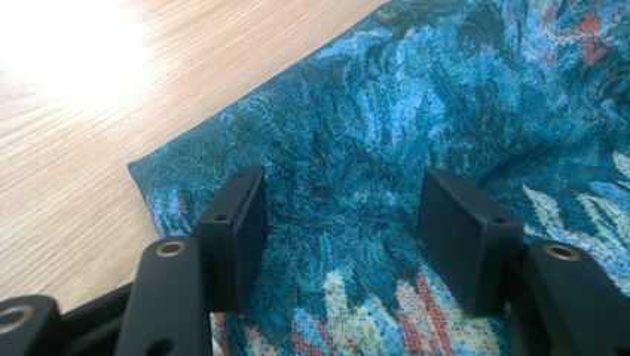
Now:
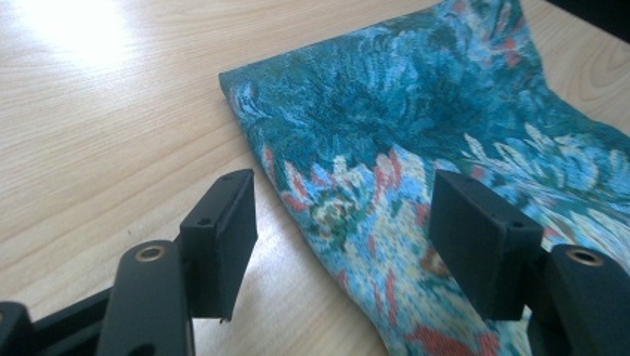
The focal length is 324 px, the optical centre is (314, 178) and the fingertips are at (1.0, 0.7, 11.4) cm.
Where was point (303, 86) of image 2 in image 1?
[264, 172]
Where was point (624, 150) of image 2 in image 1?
out of view
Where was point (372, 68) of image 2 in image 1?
[368, 109]
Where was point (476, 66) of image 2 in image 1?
[536, 69]
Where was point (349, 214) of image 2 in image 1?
out of view
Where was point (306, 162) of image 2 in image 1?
[282, 314]
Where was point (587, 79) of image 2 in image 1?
out of view
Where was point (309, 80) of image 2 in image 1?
[272, 161]
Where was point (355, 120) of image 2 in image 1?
[353, 204]
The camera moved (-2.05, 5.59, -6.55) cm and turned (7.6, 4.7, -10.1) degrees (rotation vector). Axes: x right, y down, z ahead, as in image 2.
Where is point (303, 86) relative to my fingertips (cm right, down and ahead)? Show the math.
In image 1: (264, 172)
Lens distortion: small
Without the rotation = (264, 172) rotated by (-7.6, -4.7, 10.1) degrees = (234, 204)
Parallax in y = 204 - 86 = 118 px
Pixels from centre = 204 - 178 = 26 px
Depth = (focal length * move down - pixels from centre * move ahead) / parallax = (324 * 5.59 - 26 * (-6.55)) / 118 = (1811.16 - (-170.3)) / 118 = 1981.46 / 118 = 16.8 cm
Right of the camera = (x - centre x) * depth / focal length = (303 - 314) * 16.8 / 324 = -0.6 cm
Down from the camera = (y - centre y) * depth / focal length = (86 - 178) * 16.8 / 324 = -4.8 cm
Offset = (right, down, depth) - fingertips = (-0.6, -4.8, 16.8) - (1.0, 0.7, 11.4) = (-1.6, -5.5, 5.4) cm
Between the fingers? no
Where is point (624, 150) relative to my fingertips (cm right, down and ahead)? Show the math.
In image 1: out of view, so can't triangulate
Estimated depth ≈ 16.4 cm
Right of the camera ≈ 15.9 cm
Down from the camera ≈ -1.4 cm
Offset = (right, down, depth) - fingertips = (15.9, -1.4, 16.4) - (1.0, 0.7, 11.4) = (14.9, -2.1, 5.0) cm
Between the fingers? no
